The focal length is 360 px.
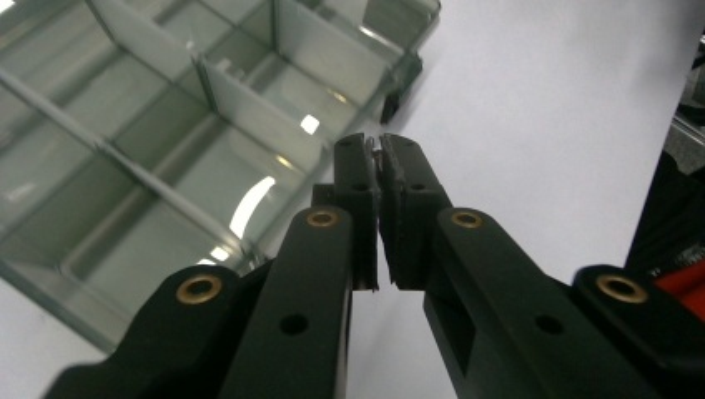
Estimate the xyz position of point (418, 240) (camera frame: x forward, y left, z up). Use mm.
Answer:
(87, -16, -10)

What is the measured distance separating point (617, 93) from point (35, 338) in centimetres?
33.4

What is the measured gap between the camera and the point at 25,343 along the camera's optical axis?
0.138 m

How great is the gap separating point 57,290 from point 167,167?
65 mm

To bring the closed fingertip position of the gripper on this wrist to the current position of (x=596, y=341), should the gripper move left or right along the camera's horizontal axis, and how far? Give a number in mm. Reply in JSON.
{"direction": "right", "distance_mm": 30}

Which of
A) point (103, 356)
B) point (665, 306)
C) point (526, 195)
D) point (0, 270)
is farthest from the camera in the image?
point (526, 195)

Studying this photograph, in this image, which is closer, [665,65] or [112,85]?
[112,85]

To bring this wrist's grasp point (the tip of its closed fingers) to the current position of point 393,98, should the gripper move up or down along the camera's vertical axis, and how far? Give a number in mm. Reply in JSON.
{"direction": "up", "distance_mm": 43}

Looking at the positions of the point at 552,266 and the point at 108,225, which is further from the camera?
the point at 552,266

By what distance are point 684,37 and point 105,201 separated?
0.381m

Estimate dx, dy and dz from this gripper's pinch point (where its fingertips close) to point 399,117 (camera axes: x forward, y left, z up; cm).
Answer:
(9.1, -2.1, 4.1)

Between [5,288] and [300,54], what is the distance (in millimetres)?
162

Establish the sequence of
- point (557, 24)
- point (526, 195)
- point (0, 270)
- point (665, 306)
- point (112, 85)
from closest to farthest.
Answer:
point (665, 306) < point (0, 270) < point (112, 85) < point (526, 195) < point (557, 24)

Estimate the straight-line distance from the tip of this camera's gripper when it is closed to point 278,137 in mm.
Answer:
69

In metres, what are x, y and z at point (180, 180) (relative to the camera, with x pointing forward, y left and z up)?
(0.166, 0.079, 0.009)

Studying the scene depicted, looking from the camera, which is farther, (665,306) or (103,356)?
(103,356)

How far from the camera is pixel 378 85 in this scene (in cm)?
15.3

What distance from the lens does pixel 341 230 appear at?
75 mm

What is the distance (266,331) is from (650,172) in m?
0.258

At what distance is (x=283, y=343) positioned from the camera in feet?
0.166

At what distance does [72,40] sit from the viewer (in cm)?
17.7

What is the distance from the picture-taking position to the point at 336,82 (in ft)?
0.615

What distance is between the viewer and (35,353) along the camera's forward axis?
0.137 metres

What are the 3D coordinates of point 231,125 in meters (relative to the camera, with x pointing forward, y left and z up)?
(0.179, 0.060, 0.037)

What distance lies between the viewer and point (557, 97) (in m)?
0.224

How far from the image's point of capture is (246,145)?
177 millimetres

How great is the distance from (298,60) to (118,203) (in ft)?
0.363
